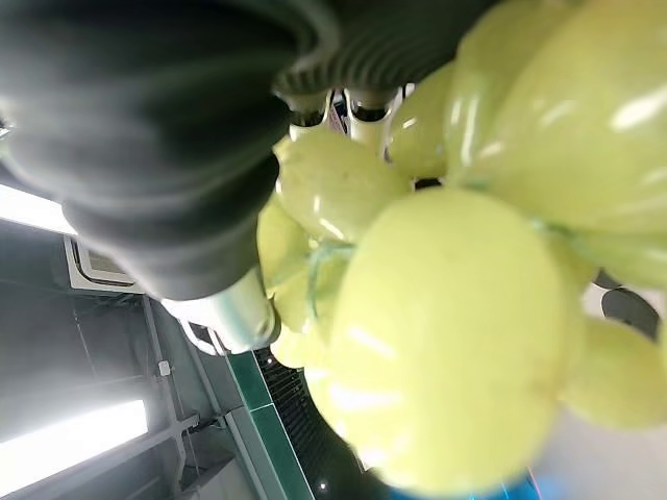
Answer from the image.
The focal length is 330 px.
**quick q: pixel 450,104 under 0.1 m from the cam? Write 1 for yes and 0 for no.**
1

**Pixel 401,94 or pixel 516,436: which one is nearer the camera? Reply in plain English.**
Pixel 516,436, it seems.

**Where along the depth axis is pixel 329,352, counting from the camera in m? Reply in plain English.**
Roughly 0.084 m.

**distance from camera to pixel 383,64 in m? Reply in plain English.**
0.071 m, roughly.

**What's the z-distance of pixel 394,166 from the camera in m? Reply in plain English.**
Pixel 394,166 sits about 0.081 m away.

**Pixel 651,107: more than 0.024 m from the lens or not? Write 1 for yes and 0 for no.**
1

**Please estimate how far pixel 383,64 lies from pixel 450,104. (in m) Reply in plain English.**
About 0.018 m.

